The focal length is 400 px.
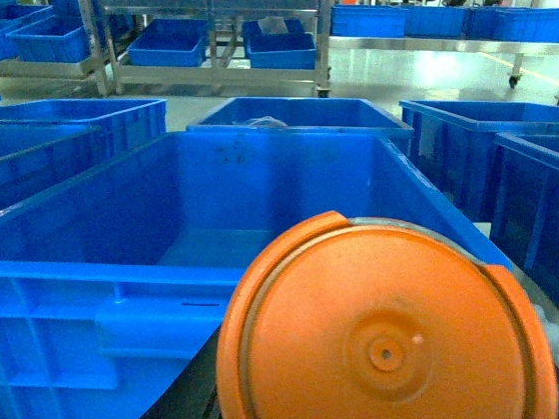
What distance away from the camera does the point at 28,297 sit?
216 mm

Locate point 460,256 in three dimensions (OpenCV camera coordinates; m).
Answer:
(0.031, 0.008, 0.067)

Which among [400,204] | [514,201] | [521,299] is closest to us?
[521,299]

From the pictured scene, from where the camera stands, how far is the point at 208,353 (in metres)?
0.074

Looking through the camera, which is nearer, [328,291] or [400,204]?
[328,291]

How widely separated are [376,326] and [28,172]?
51.0 centimetres

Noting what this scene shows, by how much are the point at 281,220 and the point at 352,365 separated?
565 mm

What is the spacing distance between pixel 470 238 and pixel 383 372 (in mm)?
210

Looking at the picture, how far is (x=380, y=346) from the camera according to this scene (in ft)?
0.215

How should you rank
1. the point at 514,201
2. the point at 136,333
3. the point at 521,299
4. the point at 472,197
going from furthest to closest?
the point at 472,197 → the point at 514,201 → the point at 136,333 → the point at 521,299

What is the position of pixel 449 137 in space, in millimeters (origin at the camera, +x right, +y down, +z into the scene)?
(311, -132, 729)

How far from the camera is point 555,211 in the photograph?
0.466 m

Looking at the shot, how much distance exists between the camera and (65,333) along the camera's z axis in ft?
0.742

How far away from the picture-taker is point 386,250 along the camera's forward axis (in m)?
0.067

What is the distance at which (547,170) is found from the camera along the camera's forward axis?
47.1 cm

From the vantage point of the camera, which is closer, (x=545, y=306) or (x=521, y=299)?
(x=521, y=299)

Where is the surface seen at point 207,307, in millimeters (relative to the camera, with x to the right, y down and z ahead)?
(-36, 50, 205)

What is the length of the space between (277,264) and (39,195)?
322mm

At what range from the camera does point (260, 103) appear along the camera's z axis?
3.394 feet

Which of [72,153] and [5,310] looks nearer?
[5,310]

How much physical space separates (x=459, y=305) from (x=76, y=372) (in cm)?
24.2

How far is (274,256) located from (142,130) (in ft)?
2.979

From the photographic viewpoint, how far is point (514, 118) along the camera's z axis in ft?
3.354
